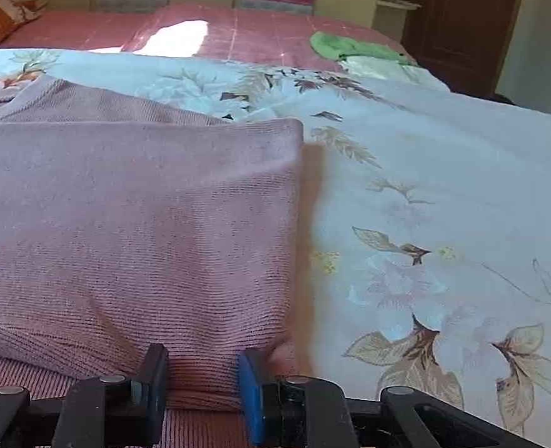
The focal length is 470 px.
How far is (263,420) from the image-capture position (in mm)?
92

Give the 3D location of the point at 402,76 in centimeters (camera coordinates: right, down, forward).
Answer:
(37.5, -42.3, 126.9)

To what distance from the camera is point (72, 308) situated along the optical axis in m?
0.163

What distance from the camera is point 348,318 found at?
18.9 cm

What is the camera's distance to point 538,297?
0.715 feet

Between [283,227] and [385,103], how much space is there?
211 mm

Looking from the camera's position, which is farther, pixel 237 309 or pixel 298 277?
pixel 298 277

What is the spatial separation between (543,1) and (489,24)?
0.456 m

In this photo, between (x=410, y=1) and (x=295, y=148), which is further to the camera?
(x=410, y=1)

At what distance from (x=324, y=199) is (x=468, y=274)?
0.087 meters

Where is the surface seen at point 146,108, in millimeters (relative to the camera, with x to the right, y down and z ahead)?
(-87, -81, 306)

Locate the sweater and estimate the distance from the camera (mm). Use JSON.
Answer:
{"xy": [56, 229], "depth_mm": 199}

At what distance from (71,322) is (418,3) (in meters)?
3.116

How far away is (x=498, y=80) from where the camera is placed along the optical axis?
122.84 inches

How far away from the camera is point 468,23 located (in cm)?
281.1

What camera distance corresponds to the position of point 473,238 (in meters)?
0.249

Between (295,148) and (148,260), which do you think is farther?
(295,148)

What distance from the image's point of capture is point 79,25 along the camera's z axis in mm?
1594
